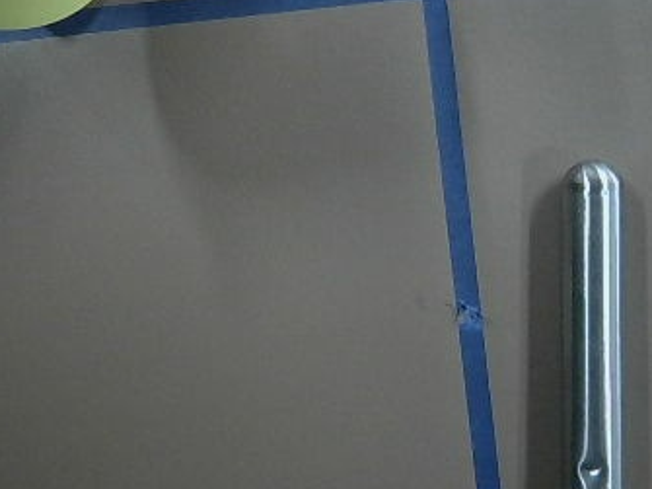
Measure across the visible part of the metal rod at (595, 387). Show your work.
Physical size ≈ 2.0 cm
Edges: (567, 387), (619, 387)
Apparent size = 619 - 567 = 52 px
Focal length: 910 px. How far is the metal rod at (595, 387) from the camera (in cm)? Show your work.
Depth = focal length · physical size / apparent size = 910 · 2.0 / 52 = 35.0 cm
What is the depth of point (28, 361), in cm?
36.2
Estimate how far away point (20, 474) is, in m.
0.363
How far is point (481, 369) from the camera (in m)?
0.366
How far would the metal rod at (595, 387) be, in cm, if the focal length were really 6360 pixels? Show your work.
Depth = focal length · physical size / apparent size = 6360 · 2.0 / 52 = 244.6 cm
